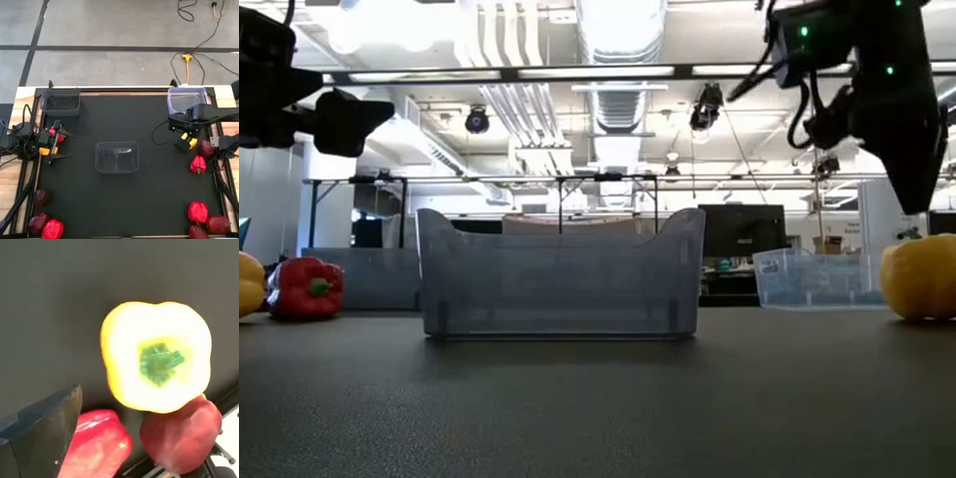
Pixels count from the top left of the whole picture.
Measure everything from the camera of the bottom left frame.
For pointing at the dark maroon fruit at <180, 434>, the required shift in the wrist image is down.
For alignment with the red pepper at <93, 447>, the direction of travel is left.
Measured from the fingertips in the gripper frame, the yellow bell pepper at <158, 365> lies 0.2 in left, 0.2 in up and 1.1 in forward.
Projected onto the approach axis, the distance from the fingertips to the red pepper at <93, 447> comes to 2.0 in.
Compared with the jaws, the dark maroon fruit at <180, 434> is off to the right.
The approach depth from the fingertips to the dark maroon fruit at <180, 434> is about 2.2 in.
